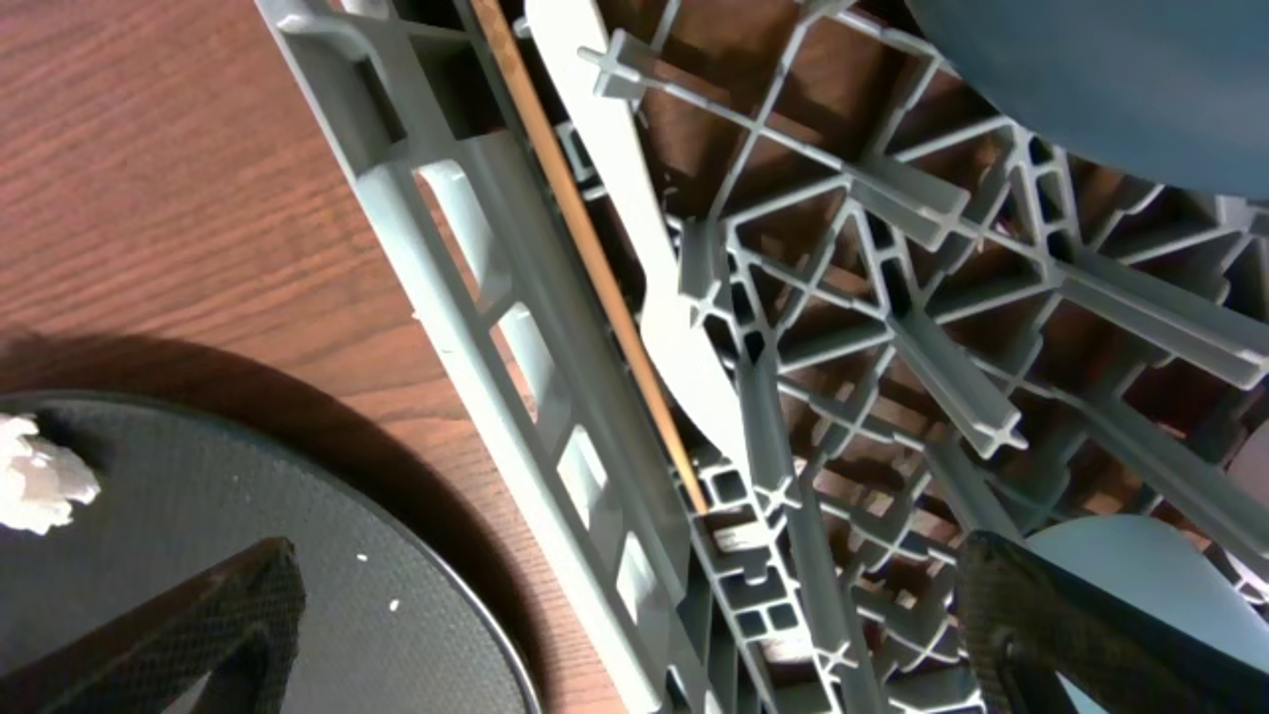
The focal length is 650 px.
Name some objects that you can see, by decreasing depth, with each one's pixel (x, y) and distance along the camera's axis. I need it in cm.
black round tray: [387, 625], 31.3 cm
white plastic utensil: [685, 357], 21.5 cm
gray plastic dish rack: [940, 314], 20.9 cm
dark blue bowl: [1170, 92], 11.9 cm

